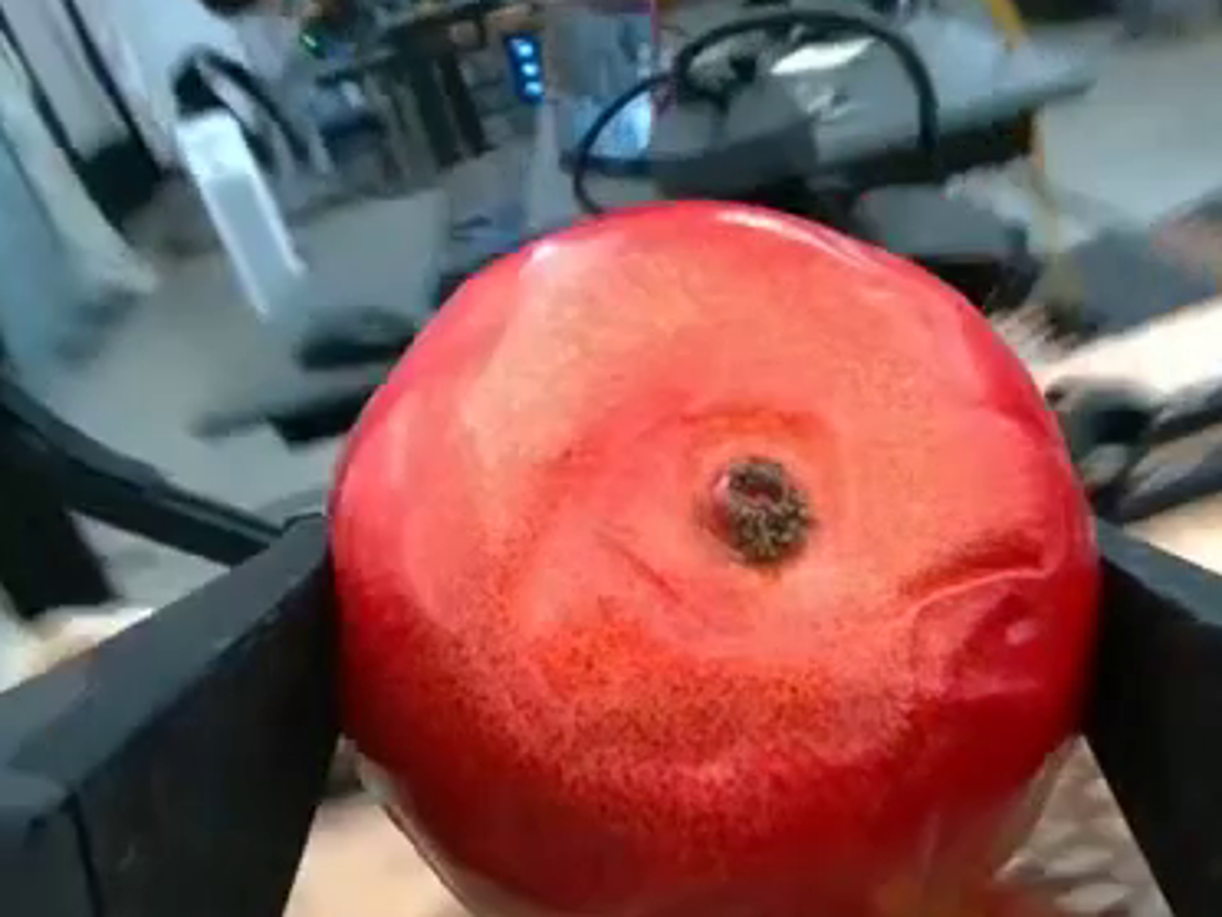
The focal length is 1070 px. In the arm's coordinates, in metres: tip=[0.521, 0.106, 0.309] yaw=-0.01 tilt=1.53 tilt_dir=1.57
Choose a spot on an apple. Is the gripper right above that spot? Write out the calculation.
Apple: at (717, 570)
Where the gripper would land: (718, 559)
Offset right in the picture ≈ 0.001 m
Offset up in the picture ≈ -0.020 m
Picture right, in the arm's axes = (cos(yaw), sin(yaw)) = (cos(-0.01), sin(-0.01)) = (1.000, -0.010)
Picture up, in the arm's axes = (-sin(yaw), cos(yaw)) = (0.010, 1.000)
Move = offset right × picture right + offset up × picture up = 0.001 × (1.000, -0.010) + (-0.020) × (0.010, 1.000) = (0.001, -0.020) m
New position = tip + move = (0.521, 0.106) + (0.001, -0.020) = (0.522, 0.086) m
Distance to move = √(0.001² + (-0.020)²) = 0.02002 m
Lined up (within 0.02 m)? 0.02002 ≥ 0.02, so no
